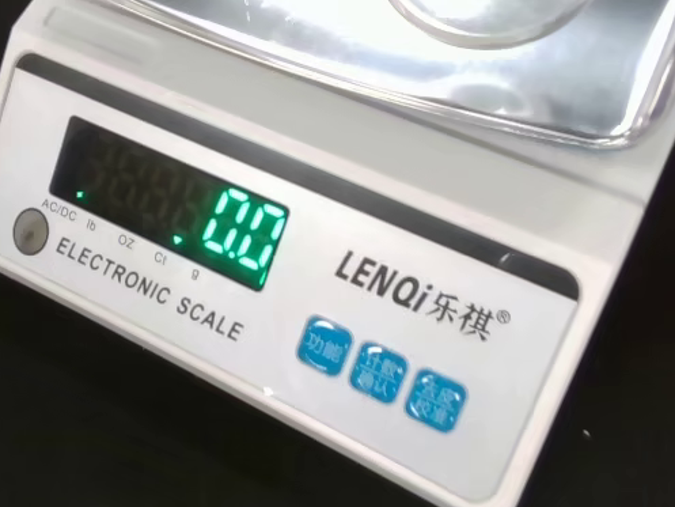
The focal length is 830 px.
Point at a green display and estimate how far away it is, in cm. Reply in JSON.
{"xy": [226, 227], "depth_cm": 23.5}
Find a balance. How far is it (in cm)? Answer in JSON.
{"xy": [361, 210], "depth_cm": 22.0}
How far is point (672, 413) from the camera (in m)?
0.233
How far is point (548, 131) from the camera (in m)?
0.206
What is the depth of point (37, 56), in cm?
25.6
